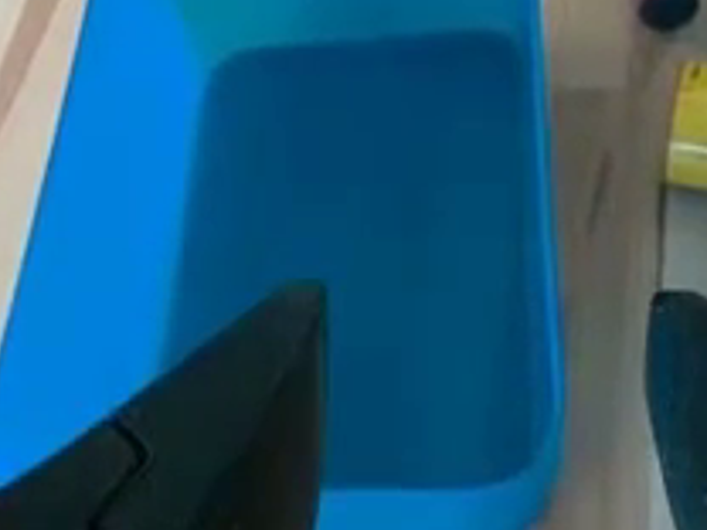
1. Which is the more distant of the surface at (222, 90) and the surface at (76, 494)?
The surface at (222, 90).
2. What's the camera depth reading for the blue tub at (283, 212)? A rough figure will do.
Roughly 0.33 m.
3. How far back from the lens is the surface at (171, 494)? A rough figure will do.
Roughly 0.07 m.
